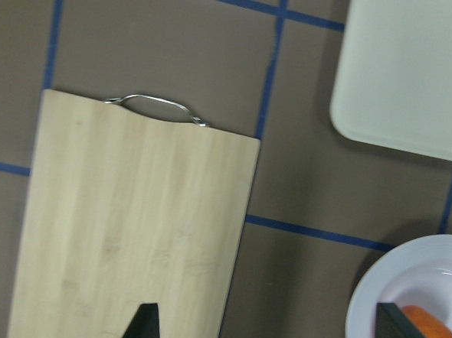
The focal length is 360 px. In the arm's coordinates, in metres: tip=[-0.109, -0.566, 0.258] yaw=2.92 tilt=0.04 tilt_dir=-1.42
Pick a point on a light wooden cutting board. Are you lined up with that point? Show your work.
Light wooden cutting board: at (138, 199)
Where the gripper would land: (252, 217)
Gap right in the picture ≈ -0.131 m
Gap up in the picture ≈ 0.026 m
Picture right, in the arm's axes = (cos(yaw), sin(yaw)) = (cos(2.92), sin(2.92)) = (-0.976, 0.220)
Picture up, in the arm's axes = (-sin(yaw), cos(yaw)) = (-0.220, -0.976)
Move = gap right × picture right + gap up × picture up = -0.131 × (-0.976, 0.220) + 0.026 × (-0.220, -0.976) = (0.122, -0.054) m
New position = tip + move = (-0.109, -0.566) + (0.122, -0.054) = (0.013, -0.620) m
Length of the move = √(0.122² + (-0.054)²) = 0.133 m
Lined up (within 0.02 m)? 0.133 ≥ 0.02, so no
